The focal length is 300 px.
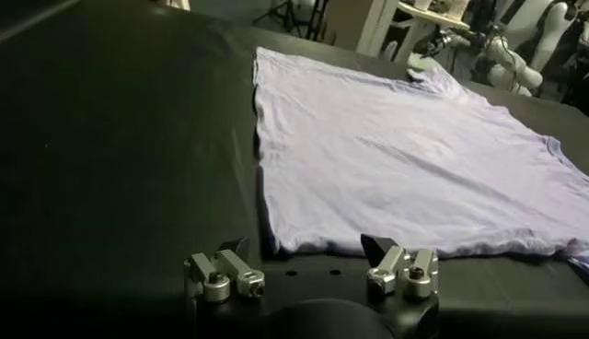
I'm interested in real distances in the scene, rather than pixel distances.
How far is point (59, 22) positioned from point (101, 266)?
0.423m

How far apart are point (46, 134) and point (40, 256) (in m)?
0.134

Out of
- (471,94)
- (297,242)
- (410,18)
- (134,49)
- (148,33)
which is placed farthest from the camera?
(410,18)

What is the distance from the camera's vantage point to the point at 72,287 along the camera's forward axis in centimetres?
18.5

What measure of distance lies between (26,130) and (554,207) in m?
0.607

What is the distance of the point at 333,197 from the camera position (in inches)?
11.95

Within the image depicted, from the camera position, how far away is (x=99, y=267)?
7.77 inches

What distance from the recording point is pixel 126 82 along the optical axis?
36.5 centimetres

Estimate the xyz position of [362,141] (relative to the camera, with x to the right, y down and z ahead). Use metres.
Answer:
(0.089, -0.038, 0.399)

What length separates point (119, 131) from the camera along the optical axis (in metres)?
0.299

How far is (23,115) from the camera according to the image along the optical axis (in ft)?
0.925

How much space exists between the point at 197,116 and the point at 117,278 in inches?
8.03

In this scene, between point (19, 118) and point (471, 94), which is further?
point (471, 94)

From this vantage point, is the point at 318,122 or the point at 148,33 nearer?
the point at 318,122

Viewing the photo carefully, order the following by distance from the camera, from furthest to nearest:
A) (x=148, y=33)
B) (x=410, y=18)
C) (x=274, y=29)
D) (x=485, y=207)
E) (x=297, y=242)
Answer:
(x=274, y=29) > (x=410, y=18) > (x=148, y=33) > (x=485, y=207) > (x=297, y=242)

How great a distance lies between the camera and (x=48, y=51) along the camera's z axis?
1.224ft

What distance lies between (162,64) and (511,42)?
7.114 ft

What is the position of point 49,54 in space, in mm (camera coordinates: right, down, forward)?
(-302, -142, 369)

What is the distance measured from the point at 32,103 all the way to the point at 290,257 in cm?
29.6

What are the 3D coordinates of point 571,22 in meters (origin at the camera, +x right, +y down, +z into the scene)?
(1.460, -0.778, 1.588)

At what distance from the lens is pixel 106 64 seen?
385mm

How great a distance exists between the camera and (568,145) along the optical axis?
593mm

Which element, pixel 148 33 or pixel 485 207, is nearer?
pixel 485 207
